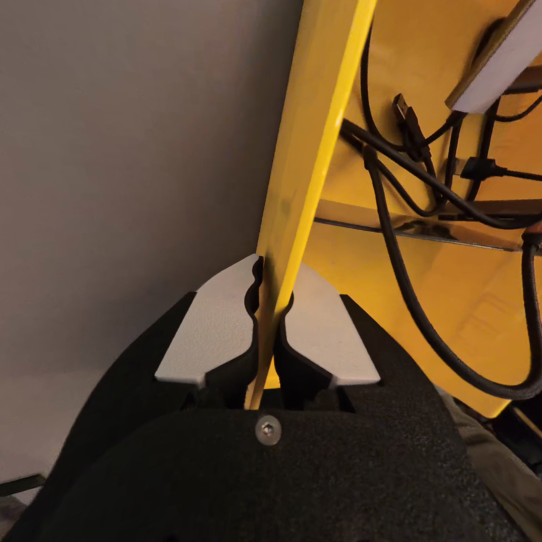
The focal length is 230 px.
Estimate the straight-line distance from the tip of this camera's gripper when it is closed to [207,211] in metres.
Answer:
0.058

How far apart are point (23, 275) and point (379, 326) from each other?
21.7 cm

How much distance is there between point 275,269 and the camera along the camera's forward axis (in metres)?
0.100

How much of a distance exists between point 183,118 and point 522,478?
0.658 meters

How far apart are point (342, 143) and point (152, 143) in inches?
4.91

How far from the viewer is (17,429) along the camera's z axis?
209mm

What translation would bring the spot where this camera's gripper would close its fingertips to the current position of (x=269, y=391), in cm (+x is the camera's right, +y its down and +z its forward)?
(0.0, 14.6, 11.4)

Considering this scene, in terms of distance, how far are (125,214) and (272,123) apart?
4.44 inches

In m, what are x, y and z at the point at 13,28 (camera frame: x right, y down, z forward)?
(-0.118, -0.111, 0.105)

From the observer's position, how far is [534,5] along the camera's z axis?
3.39 inches

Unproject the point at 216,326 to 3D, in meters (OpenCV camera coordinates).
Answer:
(-0.019, 0.019, 0.079)

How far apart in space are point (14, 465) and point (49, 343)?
17.1cm

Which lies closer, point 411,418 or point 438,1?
point 411,418

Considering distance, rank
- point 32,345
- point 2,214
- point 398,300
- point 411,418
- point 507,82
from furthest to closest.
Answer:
point 398,300, point 32,345, point 2,214, point 507,82, point 411,418

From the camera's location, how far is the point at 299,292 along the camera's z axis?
0.096m

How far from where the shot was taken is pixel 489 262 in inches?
7.46

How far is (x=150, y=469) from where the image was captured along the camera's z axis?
4.3 cm

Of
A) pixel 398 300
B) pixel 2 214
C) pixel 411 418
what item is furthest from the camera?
pixel 398 300

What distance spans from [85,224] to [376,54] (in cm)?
21.4

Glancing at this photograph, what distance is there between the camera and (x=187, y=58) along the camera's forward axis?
0.123m

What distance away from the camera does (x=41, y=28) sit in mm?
106

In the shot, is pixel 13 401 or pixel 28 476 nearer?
pixel 13 401

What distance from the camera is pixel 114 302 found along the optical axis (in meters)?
0.176

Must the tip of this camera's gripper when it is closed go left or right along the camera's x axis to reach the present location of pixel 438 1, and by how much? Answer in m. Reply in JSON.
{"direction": "right", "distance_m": 0.101}

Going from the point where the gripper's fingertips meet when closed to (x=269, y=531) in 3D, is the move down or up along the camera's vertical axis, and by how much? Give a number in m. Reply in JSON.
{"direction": "down", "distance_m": 0.051}

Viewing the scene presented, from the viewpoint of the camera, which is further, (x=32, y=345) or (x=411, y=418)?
(x=32, y=345)

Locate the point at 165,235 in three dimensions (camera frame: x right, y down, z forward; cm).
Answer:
(-7.5, -2.5, 16.2)
